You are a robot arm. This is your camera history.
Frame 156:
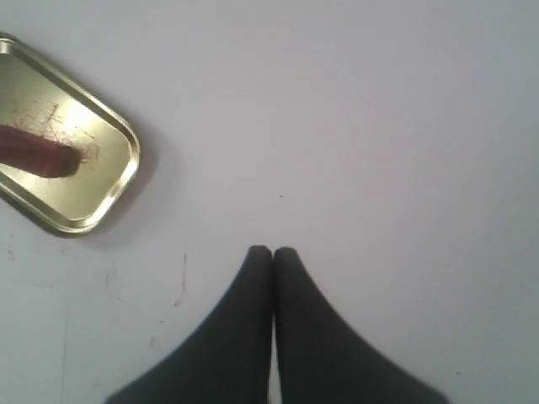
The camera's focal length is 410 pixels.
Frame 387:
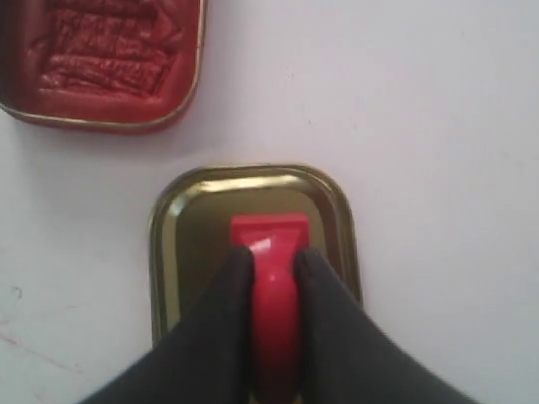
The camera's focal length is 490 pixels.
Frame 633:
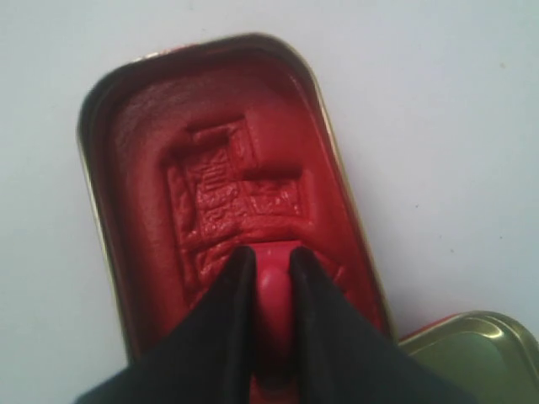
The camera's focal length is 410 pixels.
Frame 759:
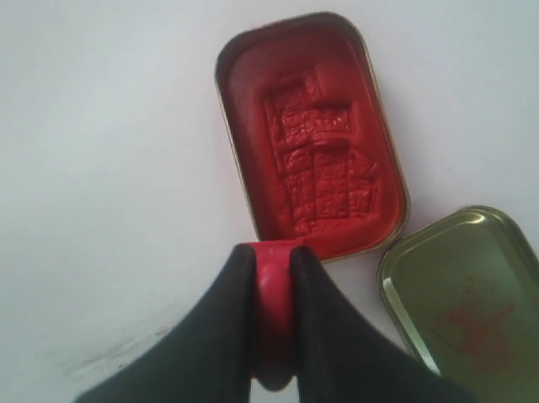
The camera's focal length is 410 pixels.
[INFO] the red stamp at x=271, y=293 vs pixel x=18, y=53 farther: pixel x=18, y=53
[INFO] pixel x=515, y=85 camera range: 24 centimeters
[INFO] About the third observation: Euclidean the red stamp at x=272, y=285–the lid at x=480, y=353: 11 centimeters
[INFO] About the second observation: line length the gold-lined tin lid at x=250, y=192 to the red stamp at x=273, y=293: 11 centimeters
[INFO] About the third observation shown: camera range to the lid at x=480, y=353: 16 centimeters
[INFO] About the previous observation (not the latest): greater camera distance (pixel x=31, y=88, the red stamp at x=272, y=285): pixel x=31, y=88
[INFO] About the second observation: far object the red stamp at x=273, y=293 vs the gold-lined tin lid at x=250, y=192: the gold-lined tin lid
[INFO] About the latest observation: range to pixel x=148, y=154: 24 centimeters
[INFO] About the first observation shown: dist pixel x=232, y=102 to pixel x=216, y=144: 3 centimeters
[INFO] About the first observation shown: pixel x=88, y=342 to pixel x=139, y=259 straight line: 6 centimeters
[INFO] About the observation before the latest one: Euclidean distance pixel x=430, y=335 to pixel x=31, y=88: 17 centimeters
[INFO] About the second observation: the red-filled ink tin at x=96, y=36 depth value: 19 centimeters
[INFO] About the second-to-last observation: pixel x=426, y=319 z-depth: 16 centimeters
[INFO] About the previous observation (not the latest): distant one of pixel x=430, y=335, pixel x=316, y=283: pixel x=430, y=335
